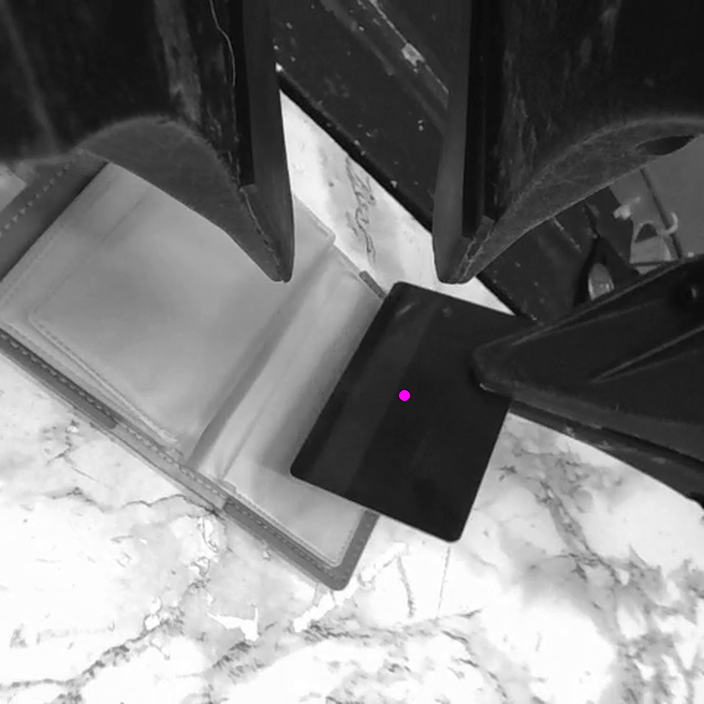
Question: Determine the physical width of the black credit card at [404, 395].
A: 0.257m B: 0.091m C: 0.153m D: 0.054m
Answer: D: 0.054m

